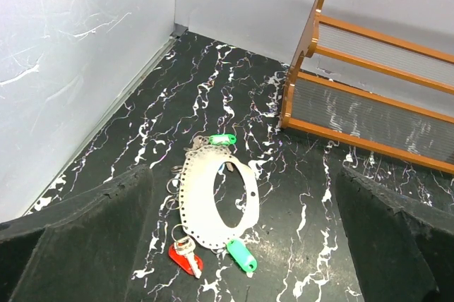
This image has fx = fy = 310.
L/R of the red key at pixel x=180, y=260 w.r.t. gripper ... left
distance from fingertips to the teal-green key at pixel x=238, y=250 (inches) ... 11
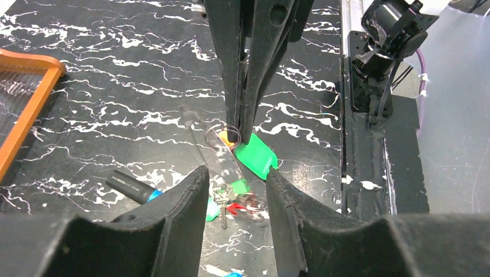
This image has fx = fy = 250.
L/R of the blue-capped marker at pixel x=121, y=182 w.r.t. gripper ... left
